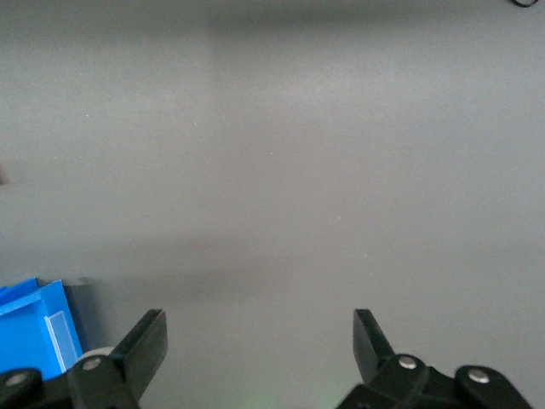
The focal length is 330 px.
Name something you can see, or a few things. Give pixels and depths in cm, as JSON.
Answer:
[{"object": "blue bin", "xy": [35, 329], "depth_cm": 58.2}]

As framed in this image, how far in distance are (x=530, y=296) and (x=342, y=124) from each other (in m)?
0.480

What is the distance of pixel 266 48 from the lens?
52.2 cm

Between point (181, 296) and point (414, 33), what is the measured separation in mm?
595

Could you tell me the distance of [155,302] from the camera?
1.981ft

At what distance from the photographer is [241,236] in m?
0.582

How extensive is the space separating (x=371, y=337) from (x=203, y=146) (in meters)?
0.479

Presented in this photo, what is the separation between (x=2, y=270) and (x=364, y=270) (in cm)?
65.4

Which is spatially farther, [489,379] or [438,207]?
[438,207]

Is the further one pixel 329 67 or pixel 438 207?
pixel 438 207

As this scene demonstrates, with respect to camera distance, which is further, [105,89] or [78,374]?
[105,89]

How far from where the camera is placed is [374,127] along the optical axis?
54.9 centimetres

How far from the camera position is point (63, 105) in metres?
0.535

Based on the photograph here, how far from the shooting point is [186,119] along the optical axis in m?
0.542

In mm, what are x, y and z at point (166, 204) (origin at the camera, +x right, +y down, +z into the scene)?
(-187, -2, 569)

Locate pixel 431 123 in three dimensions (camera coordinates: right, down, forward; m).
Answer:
(0.262, -0.138, 0.548)

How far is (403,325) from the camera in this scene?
620mm

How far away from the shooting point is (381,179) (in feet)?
1.857
